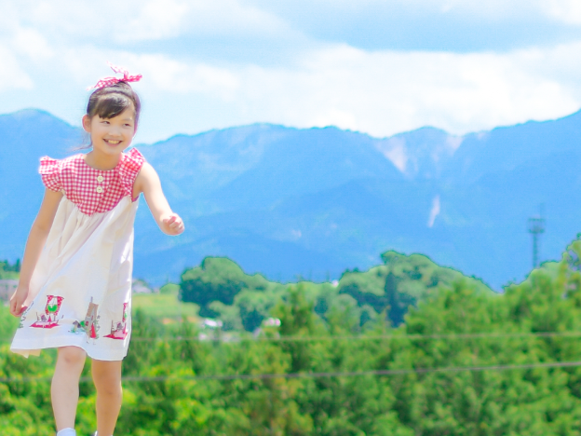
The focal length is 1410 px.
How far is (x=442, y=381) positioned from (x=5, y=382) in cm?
1829

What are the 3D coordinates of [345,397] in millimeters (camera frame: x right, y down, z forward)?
(2183, 7032, 55415)

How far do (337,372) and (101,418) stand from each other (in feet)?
155

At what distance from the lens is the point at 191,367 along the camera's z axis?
5822 centimetres

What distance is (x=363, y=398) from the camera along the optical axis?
2177 inches

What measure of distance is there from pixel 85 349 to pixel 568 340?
53100 mm

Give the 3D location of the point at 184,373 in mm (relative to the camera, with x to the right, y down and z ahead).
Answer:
(-4169, 6165, 56692)

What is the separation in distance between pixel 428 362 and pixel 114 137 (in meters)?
51.2

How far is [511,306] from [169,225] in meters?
62.9

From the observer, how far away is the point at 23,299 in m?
8.10

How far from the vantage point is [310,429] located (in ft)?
177

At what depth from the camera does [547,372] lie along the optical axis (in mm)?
57730

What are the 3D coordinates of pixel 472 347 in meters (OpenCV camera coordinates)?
(7.64, 5.46, 58.91)

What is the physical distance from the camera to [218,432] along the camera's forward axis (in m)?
55.1

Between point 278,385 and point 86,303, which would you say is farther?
point 278,385

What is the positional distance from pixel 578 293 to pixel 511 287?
3521 mm

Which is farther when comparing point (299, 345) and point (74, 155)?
point (299, 345)

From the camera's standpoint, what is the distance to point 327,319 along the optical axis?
202 ft

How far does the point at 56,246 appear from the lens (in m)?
8.14

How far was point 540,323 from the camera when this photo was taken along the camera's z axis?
6202 centimetres

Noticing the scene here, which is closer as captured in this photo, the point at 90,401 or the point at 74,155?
the point at 74,155
